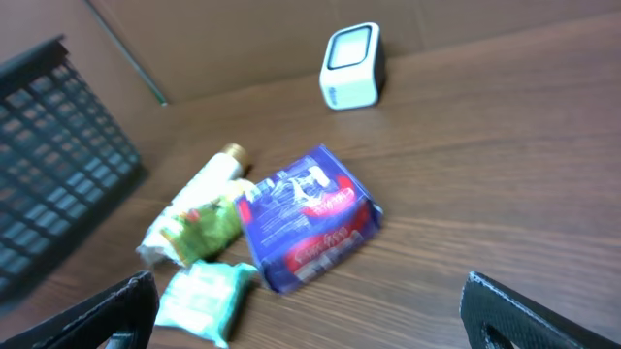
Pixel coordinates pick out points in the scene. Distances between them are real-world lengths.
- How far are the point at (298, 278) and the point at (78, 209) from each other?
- 46.8 centimetres.
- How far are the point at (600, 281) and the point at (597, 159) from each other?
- 12.6 centimetres.
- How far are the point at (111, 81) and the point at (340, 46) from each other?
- 81.5 centimetres.
